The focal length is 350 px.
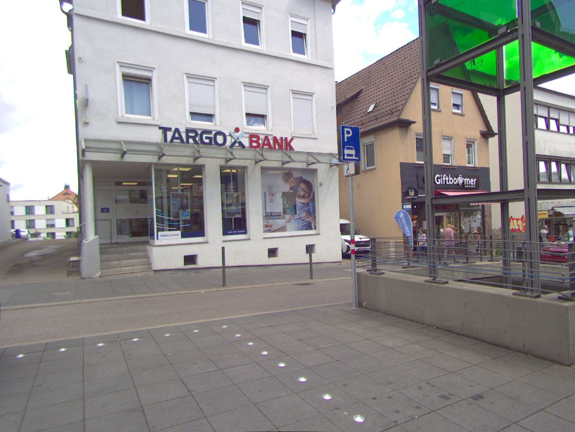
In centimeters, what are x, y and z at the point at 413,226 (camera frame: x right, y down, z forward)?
(670, 55, 1886)

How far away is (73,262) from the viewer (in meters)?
11.5

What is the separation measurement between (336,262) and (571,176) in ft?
78.0

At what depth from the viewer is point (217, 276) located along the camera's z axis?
10307 millimetres

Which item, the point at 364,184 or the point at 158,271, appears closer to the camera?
the point at 158,271

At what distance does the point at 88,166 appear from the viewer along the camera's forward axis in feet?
34.3

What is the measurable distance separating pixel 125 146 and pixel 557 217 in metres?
27.1

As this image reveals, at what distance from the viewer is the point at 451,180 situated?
18604 millimetres

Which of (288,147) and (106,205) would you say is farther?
(106,205)

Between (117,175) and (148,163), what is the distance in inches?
152

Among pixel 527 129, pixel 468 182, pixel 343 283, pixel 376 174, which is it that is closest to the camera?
pixel 527 129

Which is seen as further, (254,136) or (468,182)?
(468,182)

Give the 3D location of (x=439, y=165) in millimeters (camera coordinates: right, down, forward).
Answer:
(7876, -2516, 18338)

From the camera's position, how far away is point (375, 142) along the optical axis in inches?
709

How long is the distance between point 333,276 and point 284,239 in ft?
10.7

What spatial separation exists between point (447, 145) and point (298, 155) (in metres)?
9.57

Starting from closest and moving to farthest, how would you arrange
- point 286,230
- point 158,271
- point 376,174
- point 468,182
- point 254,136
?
point 158,271 < point 254,136 < point 286,230 < point 376,174 < point 468,182

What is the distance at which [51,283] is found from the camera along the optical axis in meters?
9.01

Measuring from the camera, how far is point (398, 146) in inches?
665

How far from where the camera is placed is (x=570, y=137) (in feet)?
84.6

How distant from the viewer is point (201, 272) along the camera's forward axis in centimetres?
1116

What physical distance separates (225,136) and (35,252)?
32.1ft

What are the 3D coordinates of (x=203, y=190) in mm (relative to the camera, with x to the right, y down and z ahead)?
(-2852, -832, 12037)
